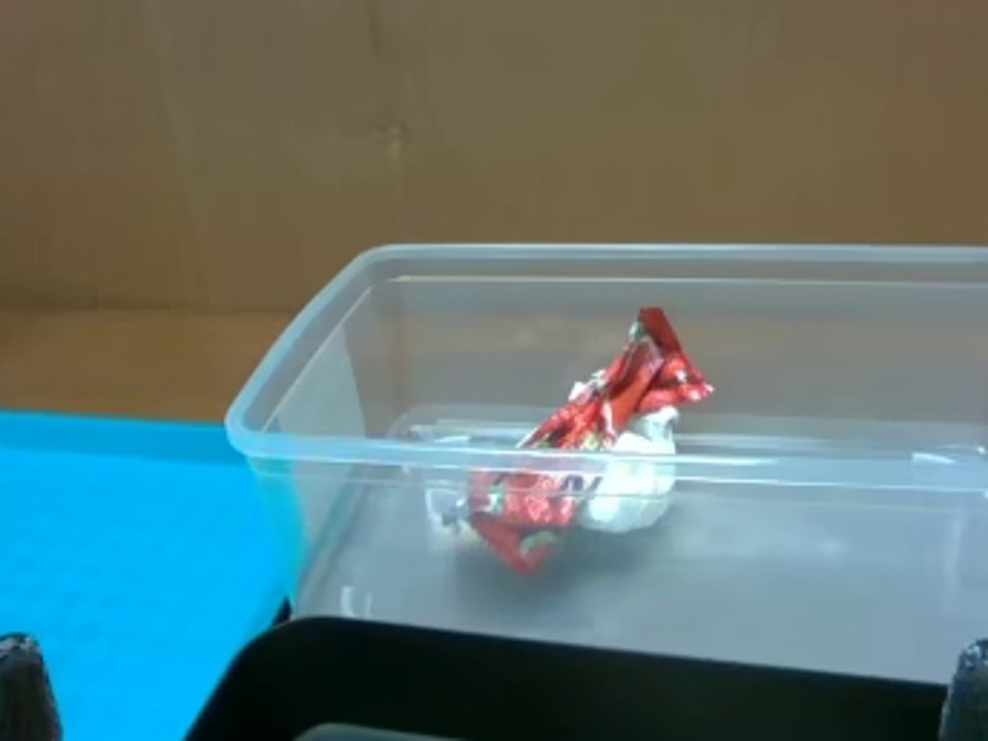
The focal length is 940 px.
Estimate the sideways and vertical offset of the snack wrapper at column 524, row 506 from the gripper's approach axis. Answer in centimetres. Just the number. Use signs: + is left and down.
(-0.8, 9.7)
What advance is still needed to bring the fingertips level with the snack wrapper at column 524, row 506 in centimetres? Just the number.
17.5
